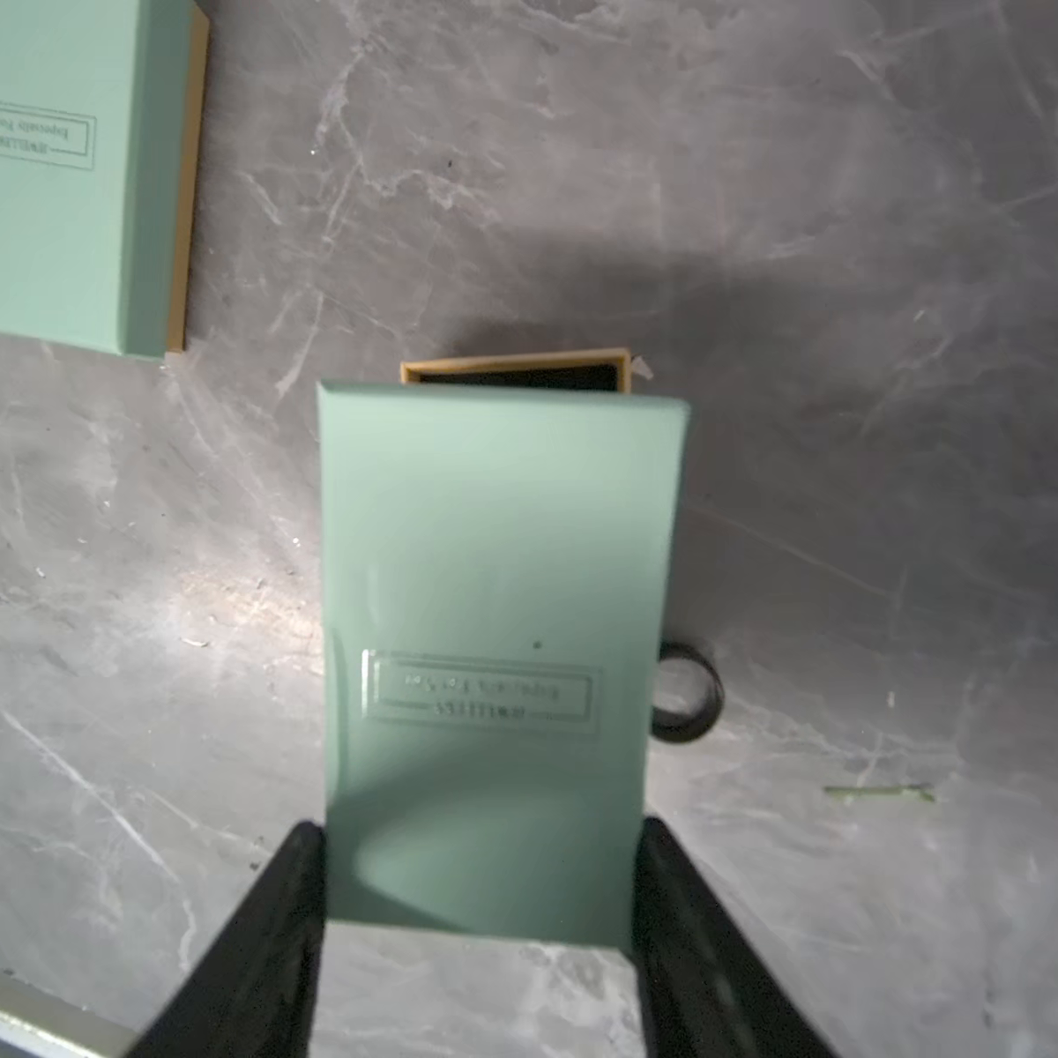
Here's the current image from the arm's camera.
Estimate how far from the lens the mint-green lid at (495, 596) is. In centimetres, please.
About 8.1 cm.
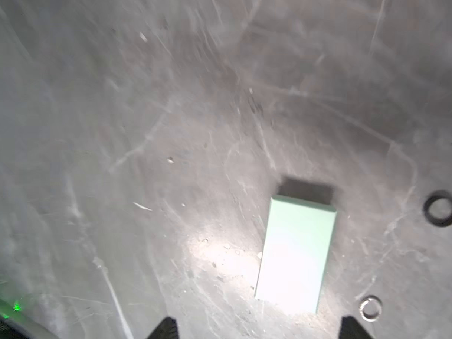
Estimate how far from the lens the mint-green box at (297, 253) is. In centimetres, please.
About 19.5 cm.
